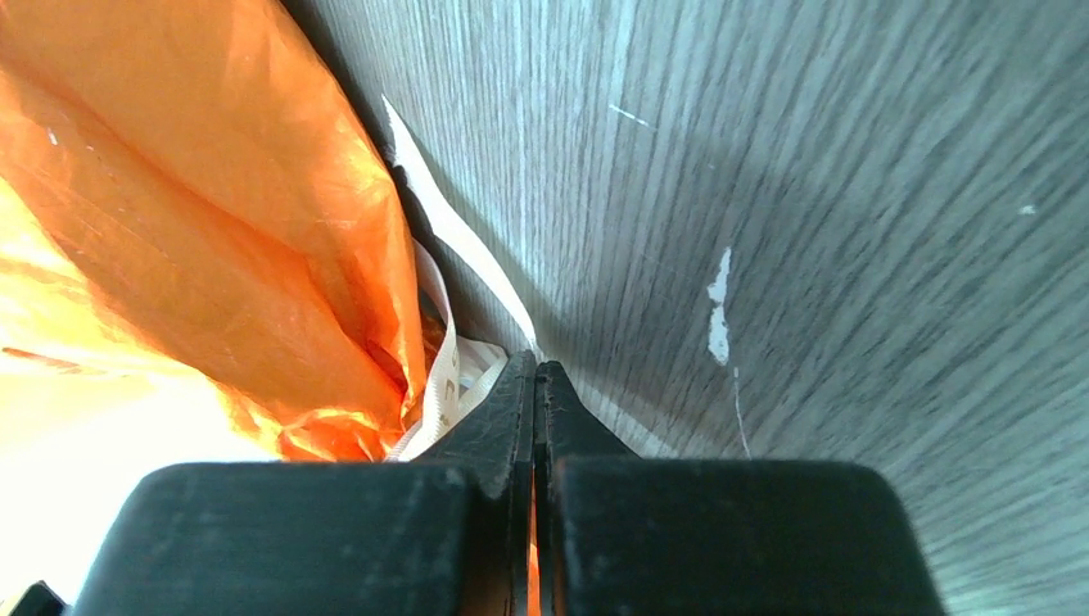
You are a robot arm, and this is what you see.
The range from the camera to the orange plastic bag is 13.2 centimeters.
